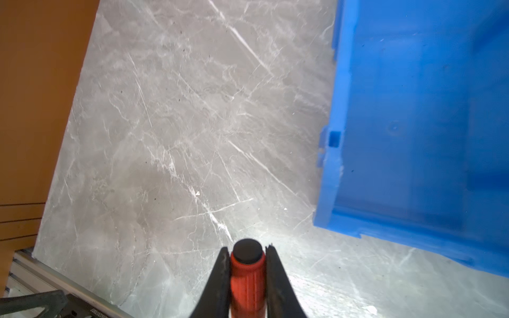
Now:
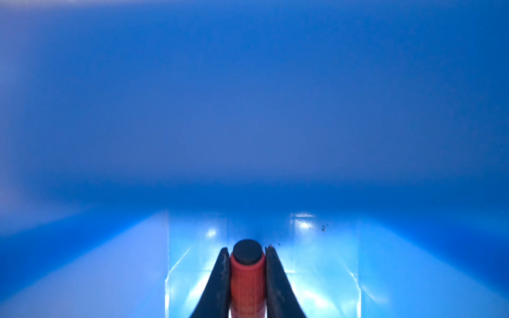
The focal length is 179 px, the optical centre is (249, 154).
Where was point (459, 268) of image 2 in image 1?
out of view
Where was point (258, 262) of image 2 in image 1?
on the gripper
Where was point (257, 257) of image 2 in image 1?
on the gripper
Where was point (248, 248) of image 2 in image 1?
on the gripper
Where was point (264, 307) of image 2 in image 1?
on the gripper
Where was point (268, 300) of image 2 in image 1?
on the gripper
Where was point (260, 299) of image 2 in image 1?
on the gripper
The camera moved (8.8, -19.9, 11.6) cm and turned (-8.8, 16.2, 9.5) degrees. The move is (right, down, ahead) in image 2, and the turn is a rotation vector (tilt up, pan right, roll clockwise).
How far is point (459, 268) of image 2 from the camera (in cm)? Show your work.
Same point in image 1: out of view, so can't triangulate
Depth ≈ 5.9 cm
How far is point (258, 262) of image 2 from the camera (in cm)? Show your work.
Same point in image 1: it moves with the camera, so can't triangulate
Depth ≈ 7.7 cm
